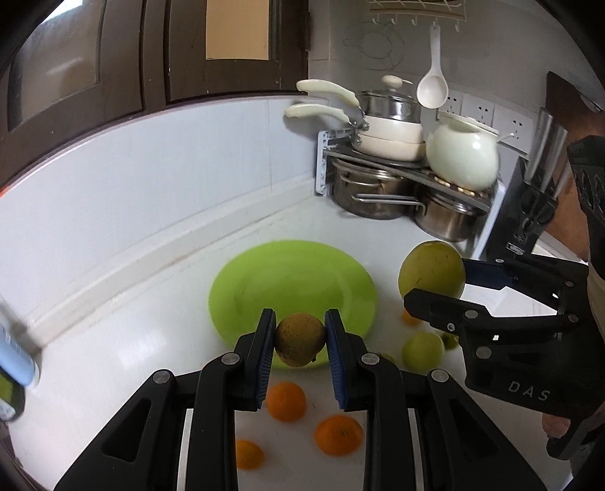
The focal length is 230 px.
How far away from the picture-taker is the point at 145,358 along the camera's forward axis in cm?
22.8

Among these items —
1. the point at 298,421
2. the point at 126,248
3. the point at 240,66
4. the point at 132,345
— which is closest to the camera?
the point at 298,421

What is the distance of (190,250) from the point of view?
39.1 centimetres

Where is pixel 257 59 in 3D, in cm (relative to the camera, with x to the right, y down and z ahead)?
(-9.3, -42.4, 36.3)

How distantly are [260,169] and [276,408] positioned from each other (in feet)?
1.379

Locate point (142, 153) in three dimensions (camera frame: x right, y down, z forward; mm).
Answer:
(-235, -152, 263)

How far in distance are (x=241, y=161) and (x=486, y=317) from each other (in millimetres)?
434

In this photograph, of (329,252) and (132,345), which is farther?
(329,252)

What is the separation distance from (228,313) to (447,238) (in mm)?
456

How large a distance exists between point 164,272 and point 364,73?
0.629 m

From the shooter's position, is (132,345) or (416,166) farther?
(416,166)

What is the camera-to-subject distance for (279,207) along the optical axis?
1.686 feet

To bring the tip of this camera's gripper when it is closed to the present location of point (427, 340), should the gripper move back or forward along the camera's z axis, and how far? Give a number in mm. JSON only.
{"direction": "forward", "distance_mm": 83}

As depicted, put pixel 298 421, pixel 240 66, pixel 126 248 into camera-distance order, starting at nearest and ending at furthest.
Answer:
1. pixel 298 421
2. pixel 126 248
3. pixel 240 66

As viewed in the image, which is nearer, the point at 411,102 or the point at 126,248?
the point at 126,248

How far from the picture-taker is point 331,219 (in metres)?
0.495

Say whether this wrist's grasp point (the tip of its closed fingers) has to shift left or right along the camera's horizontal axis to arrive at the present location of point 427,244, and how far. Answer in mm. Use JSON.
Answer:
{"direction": "right", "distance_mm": 85}

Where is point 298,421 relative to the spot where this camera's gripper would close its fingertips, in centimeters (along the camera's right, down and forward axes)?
(-0.2, 13.0, 5.8)

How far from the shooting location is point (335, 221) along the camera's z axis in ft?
1.593

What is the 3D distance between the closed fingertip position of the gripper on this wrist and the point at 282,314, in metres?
0.168

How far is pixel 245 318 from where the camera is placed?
0.926 feet

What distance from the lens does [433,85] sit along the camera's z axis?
33.0 cm

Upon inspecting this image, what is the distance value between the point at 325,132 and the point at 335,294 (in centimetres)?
36.6

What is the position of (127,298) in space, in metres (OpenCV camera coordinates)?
(-0.287, 0.071, 0.304)

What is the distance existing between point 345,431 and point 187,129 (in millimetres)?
438

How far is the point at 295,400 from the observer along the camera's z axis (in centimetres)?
17.8

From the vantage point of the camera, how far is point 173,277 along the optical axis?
0.348m
